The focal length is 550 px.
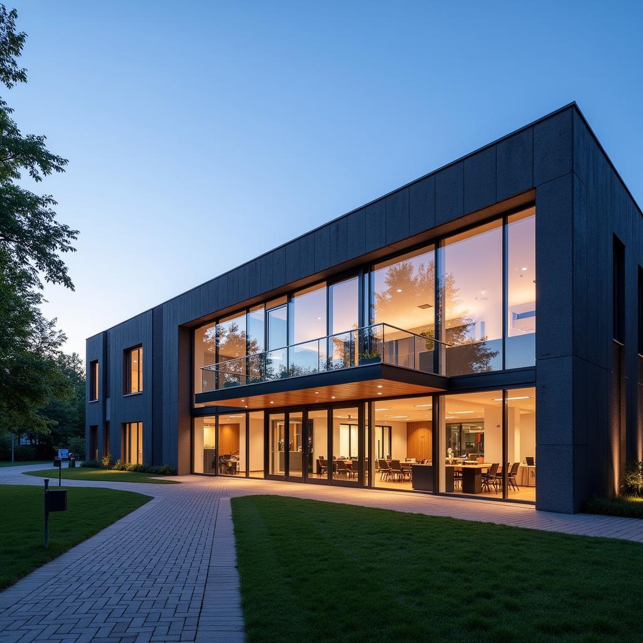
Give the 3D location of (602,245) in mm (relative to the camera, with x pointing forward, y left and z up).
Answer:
(13812, -7068, 1903)

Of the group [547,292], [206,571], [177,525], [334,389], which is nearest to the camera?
[206,571]

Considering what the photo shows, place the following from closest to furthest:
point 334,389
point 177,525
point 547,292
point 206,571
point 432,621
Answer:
1. point 432,621
2. point 206,571
3. point 177,525
4. point 547,292
5. point 334,389

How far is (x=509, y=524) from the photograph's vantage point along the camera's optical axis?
10.0 metres

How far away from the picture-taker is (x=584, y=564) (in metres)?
6.59

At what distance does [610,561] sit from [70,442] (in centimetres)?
4602

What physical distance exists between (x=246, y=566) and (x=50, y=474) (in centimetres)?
2423

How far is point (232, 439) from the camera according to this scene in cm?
2341

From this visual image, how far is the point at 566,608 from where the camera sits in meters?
4.90

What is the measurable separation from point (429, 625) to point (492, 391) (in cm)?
1000

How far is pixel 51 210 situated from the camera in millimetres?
13648

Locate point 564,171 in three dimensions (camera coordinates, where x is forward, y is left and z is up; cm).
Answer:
(1210, -536, 331)

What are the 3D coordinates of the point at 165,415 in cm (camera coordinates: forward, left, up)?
(2600, 739, -444)

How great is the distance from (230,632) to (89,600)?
1.84 m

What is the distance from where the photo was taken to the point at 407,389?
49.3 ft

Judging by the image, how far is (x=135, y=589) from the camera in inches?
231

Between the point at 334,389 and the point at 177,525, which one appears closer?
the point at 177,525

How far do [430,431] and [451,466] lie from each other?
1205 millimetres

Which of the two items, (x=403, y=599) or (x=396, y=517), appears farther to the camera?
(x=396, y=517)

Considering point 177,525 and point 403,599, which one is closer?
point 403,599

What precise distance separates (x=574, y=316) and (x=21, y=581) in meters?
10.9

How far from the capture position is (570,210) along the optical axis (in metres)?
11.9

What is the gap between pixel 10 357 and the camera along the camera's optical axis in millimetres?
13984
